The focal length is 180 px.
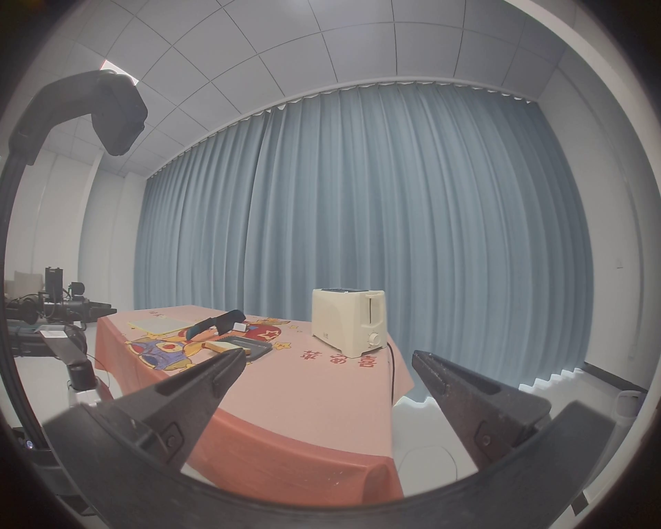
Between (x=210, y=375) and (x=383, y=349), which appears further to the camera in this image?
(x=383, y=349)

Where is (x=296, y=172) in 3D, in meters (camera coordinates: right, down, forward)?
(-0.284, -0.777, 1.406)

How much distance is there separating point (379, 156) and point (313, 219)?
71.6cm

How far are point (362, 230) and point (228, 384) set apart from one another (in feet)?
4.008

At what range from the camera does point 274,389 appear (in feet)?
0.871

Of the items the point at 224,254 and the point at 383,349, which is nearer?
the point at 383,349

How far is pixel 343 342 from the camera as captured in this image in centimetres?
42.8

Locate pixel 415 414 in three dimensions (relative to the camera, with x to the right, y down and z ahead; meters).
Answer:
(0.593, 1.047, 0.936)

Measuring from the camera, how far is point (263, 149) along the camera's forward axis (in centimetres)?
151.9

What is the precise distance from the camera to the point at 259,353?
15.46 inches

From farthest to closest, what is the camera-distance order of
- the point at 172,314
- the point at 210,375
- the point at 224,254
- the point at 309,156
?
the point at 224,254 > the point at 309,156 > the point at 172,314 > the point at 210,375

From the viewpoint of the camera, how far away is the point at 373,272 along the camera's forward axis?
1.180m

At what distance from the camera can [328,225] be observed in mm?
1312

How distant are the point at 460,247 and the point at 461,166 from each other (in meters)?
0.638

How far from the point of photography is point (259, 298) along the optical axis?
56.50 inches

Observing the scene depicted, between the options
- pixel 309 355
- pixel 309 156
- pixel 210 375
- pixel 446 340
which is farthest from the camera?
pixel 309 156

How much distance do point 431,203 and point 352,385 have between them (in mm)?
1249

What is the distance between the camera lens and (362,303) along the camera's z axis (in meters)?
0.424

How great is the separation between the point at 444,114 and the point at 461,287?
1.453 metres

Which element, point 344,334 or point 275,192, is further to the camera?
point 275,192

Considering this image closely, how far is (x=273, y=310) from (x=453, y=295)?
1339mm

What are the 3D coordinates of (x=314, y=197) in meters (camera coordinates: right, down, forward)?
(-0.120, -0.509, 1.324)

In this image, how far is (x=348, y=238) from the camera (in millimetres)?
1261
